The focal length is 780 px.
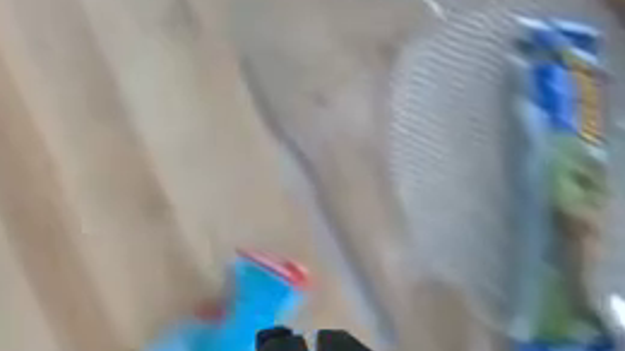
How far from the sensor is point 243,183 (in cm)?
34.1

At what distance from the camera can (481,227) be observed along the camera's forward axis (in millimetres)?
317

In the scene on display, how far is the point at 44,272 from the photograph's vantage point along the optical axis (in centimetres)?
34.5

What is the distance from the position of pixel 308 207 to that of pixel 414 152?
4.9cm

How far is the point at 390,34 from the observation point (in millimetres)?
343

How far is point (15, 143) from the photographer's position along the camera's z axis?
35.9cm

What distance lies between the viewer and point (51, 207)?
13.79 inches

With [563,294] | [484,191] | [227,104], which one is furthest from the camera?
[227,104]

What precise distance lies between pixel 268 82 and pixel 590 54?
5.13 inches

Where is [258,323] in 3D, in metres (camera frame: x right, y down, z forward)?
(-0.021, 0.058, 0.303)

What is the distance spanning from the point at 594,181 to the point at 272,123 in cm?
13.2

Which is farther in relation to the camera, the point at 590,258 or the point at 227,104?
the point at 227,104

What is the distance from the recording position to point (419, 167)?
32.7 centimetres

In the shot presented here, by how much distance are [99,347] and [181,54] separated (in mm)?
136

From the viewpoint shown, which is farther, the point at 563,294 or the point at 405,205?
the point at 405,205

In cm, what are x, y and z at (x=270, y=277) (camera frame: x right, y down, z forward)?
(-1.7, 4.0, 30.5)

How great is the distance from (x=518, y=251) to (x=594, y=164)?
0.041 metres

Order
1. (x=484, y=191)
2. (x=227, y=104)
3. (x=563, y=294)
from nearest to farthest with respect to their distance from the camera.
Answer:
(x=563, y=294)
(x=484, y=191)
(x=227, y=104)

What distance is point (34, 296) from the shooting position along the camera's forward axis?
0.343 metres

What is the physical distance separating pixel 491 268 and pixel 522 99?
0.066 meters

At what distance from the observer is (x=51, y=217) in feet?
1.147

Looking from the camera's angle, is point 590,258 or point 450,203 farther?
point 450,203

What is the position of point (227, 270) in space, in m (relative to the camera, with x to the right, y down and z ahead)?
(-0.037, 0.041, 0.335)
